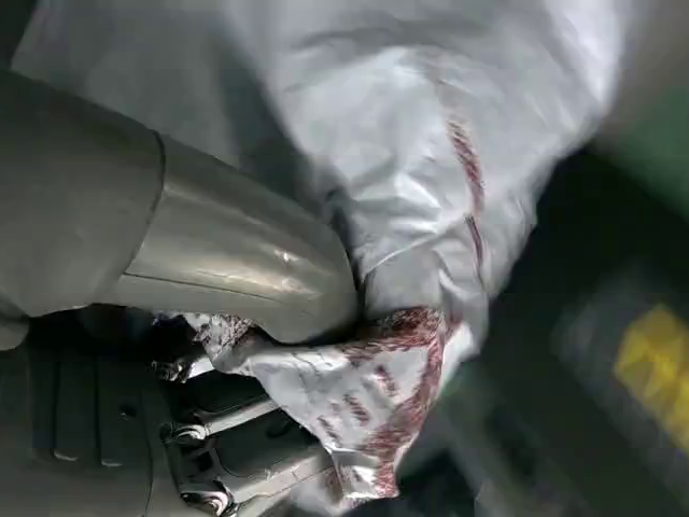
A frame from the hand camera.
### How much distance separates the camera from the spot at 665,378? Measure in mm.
238 mm

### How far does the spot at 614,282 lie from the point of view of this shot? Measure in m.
0.270 m

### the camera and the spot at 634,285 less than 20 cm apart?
no

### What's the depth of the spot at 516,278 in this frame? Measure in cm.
29.6 cm

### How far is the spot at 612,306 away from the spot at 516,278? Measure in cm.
5.5 cm

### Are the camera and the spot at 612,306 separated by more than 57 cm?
no

